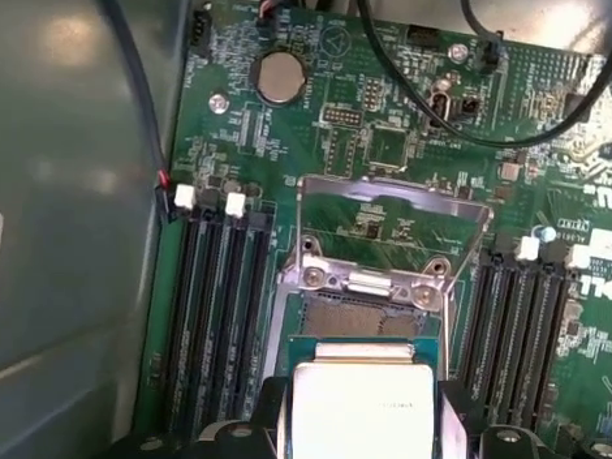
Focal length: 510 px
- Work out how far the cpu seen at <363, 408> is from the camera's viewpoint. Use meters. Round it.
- 0.14 m from the camera.
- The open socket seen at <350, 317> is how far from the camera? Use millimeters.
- The open socket seen at <350, 317> sits about 213 mm away.
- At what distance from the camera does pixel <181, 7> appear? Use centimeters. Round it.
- Close to 21 cm.
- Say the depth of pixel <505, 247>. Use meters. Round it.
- Roughly 0.20 m from the viewpoint.
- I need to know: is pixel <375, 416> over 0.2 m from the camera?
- No.
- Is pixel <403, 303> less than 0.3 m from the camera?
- Yes.
